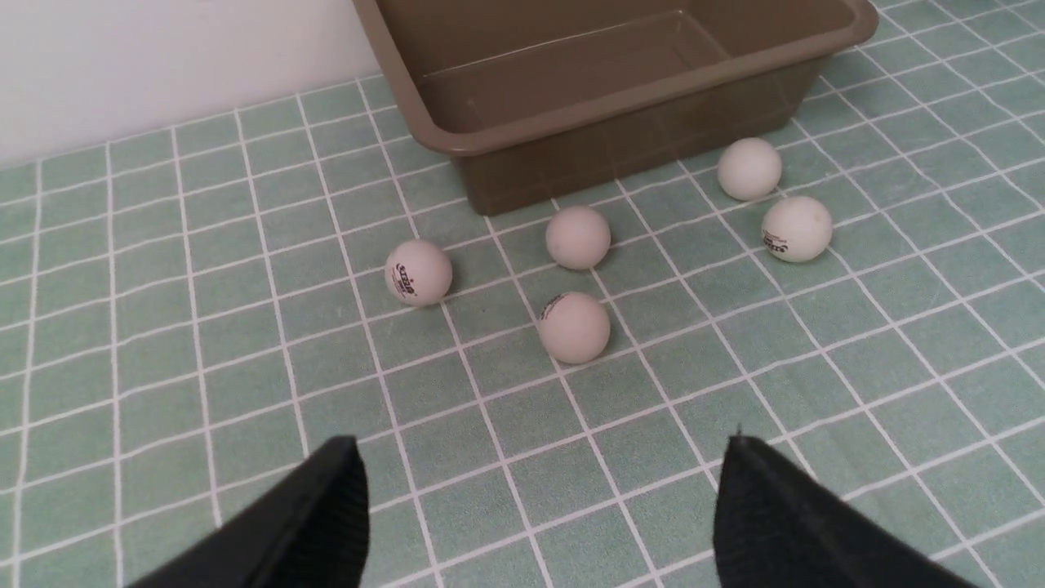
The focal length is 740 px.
- From the viewpoint of someone standing in front of the camera but facing toward the lens, on which side, right or left, does the table tennis ball at (575, 319) sit relative to the white ball at (796, 223)?
- Right.
- If this photo were rotated a full 360 degrees, would the white ball at (796, 223) end up to the left or right of the table tennis ball at (575, 319)?
- Right.
- If detections are sorted by top-left-origin y in descending order, which comes first, the white ball at (796, 223) or the table tennis ball at (575, 319)?
- The table tennis ball.
